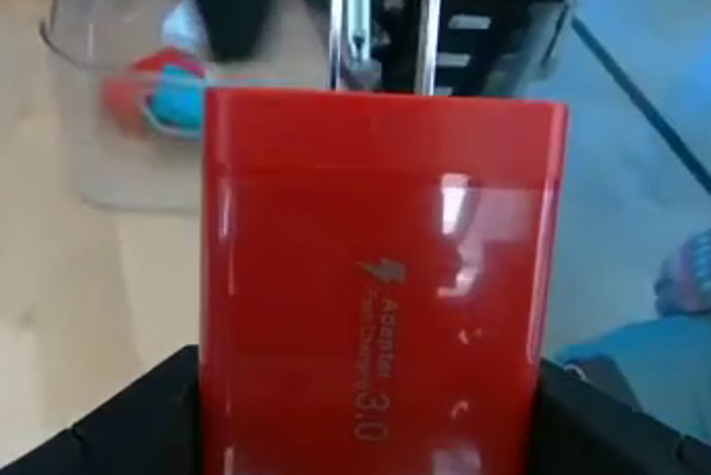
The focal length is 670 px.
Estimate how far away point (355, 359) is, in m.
0.088
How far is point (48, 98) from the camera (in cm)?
43.1
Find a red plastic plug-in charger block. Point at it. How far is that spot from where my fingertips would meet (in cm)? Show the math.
Where the fingertips would meet: at (350, 377), depth: about 11.0 cm
Red plastic plug-in charger block: at (380, 193), depth: about 8.4 cm
Ahead = object depth - fingertip depth = 8.4 - 11.0 = -2.6 cm
Right of the fingertips: about 0.1 cm
Down from the fingertips: about -2.7 cm
Total distance = sqrt(ahead^2 + right^2 + down^2) = sqrt((-2.6)^2 + 0.1^2 + (-2.7)^2) = 3.7 cm
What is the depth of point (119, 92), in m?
0.430
